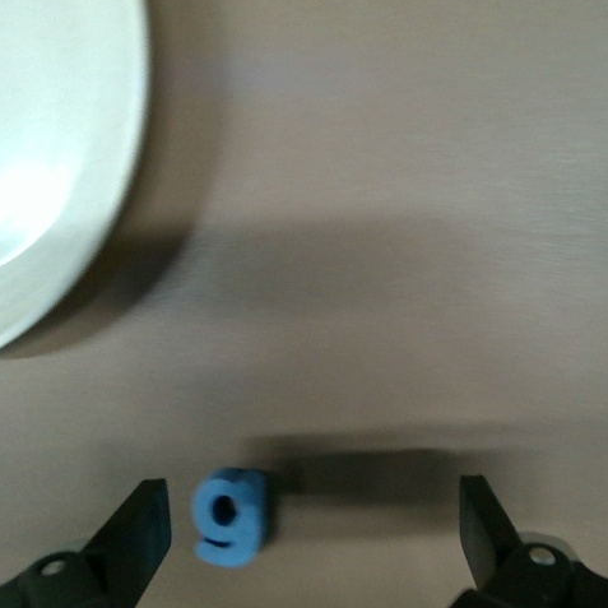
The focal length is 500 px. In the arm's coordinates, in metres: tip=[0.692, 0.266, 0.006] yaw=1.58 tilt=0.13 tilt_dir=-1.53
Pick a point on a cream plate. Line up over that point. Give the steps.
Cream plate: pixel (43, 75)
Where the gripper would land: (319, 472)
Error right in the picture ≈ -0.085 m
Error up in the picture ≈ 0.134 m
Picture right, in the arm's axes = (cos(yaw), sin(yaw)) = (cos(1.58), sin(1.58)) = (-0.009, 1.000)
Picture up, in the arm's axes = (-sin(yaw), cos(yaw)) = (-1.000, -0.009)
Move = error right × picture right + error up × picture up = -0.085 × (-0.009, 1.000) + 0.134 × (-1.000, -0.009) = (-0.133, -0.086) m
New position = tip + move = (0.692, 0.266) + (-0.133, -0.086) = (0.559, 0.180) m
Length of the move = √((-0.133)² + (-0.086)²) = 0.158 m
Already lined up (within 0.02 m)? 0.158 ≥ 0.02, so no
